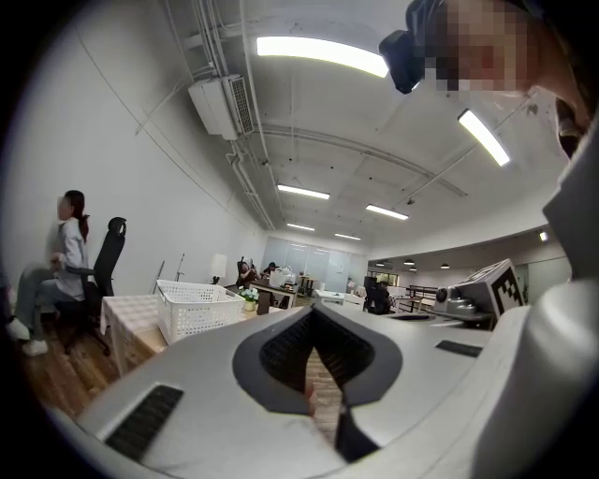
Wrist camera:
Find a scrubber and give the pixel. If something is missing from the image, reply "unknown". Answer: unknown
